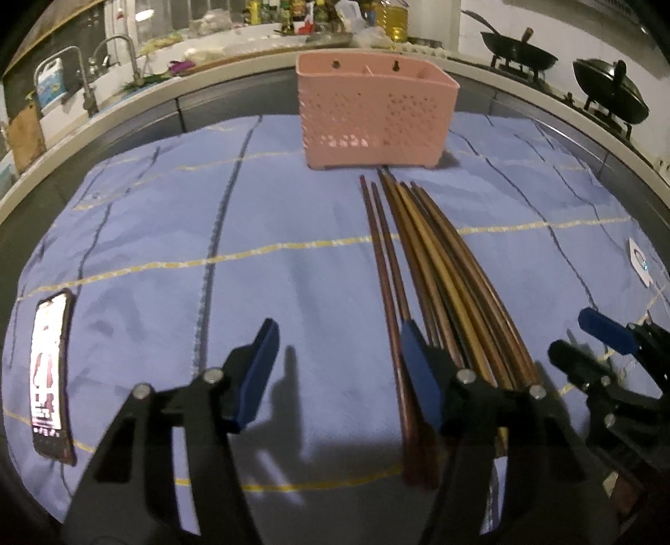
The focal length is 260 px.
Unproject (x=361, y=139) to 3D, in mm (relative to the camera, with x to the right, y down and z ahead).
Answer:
(22, -126, 238)

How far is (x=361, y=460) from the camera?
104 millimetres

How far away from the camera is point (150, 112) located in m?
0.397

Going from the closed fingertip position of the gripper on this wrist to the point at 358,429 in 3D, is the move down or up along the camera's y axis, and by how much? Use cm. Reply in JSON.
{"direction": "down", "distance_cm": 5.1}

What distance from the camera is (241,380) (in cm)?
7.4

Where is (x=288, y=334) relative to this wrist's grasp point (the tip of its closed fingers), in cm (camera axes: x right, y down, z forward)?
(-3.0, 0.6, 1.6)

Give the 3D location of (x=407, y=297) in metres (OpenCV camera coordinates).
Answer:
(0.045, 0.022, 0.166)

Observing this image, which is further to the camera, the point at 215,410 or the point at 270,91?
the point at 270,91

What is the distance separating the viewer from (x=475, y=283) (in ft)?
0.557

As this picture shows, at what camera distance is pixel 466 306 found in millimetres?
160

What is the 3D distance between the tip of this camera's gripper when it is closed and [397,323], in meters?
0.042

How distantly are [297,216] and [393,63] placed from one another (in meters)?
0.234

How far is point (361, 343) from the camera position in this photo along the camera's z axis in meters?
0.145

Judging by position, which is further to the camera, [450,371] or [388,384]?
[388,384]

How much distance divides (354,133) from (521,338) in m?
0.232

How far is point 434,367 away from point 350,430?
66 millimetres

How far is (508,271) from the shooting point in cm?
18.1

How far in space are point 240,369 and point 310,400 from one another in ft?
0.198

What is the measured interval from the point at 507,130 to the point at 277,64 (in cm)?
57.4

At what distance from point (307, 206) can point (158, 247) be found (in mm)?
139

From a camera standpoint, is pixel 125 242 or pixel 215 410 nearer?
pixel 215 410

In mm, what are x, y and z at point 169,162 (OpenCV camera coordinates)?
(-238, -144, 285)

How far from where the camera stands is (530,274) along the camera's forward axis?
0.179m

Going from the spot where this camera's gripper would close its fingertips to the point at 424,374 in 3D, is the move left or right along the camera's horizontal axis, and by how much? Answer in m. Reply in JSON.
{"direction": "right", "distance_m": 0.031}

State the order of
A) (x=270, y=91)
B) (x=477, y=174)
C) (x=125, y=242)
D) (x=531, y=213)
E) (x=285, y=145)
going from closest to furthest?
1. (x=125, y=242)
2. (x=531, y=213)
3. (x=477, y=174)
4. (x=285, y=145)
5. (x=270, y=91)

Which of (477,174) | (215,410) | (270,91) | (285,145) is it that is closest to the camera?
(215,410)

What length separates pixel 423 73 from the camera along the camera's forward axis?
9.75 inches
